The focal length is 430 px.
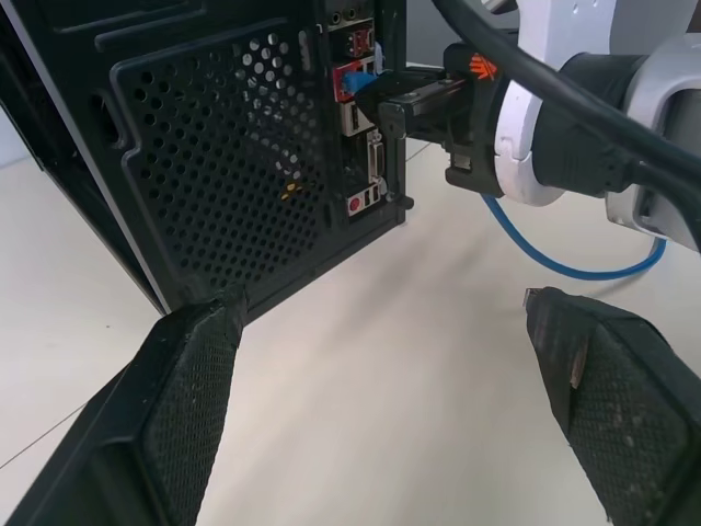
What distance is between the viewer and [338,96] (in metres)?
0.25

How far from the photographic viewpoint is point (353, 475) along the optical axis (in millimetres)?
202

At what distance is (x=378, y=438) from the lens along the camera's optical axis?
21.4 cm

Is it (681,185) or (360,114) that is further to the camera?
(360,114)

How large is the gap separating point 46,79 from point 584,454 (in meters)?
0.21

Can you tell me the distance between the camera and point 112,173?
0.610ft

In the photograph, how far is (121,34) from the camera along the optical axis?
166 mm

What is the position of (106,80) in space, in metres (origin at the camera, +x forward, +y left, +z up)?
(0.169, 0.097, 0.074)

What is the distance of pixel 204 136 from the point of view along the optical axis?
0.674 feet

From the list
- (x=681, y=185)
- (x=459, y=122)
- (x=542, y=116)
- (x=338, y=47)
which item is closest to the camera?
(x=681, y=185)

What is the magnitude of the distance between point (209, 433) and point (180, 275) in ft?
0.55

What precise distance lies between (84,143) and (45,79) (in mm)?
25

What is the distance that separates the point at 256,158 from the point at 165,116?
53 millimetres

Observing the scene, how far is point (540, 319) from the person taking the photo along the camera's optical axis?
3.74 inches

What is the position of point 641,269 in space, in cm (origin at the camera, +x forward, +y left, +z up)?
(27.6, -18.7, -0.2)

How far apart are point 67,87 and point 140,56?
3.1cm

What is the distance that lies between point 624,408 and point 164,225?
7.96 inches

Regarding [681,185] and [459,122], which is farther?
[459,122]

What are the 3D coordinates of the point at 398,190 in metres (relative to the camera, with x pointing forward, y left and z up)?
(0.331, -0.036, 0.058)

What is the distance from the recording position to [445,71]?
17.9 centimetres

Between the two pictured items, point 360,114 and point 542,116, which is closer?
point 542,116

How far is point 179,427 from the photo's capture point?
66 mm

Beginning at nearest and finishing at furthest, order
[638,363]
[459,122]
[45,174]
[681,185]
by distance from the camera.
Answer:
[638,363], [681,185], [459,122], [45,174]
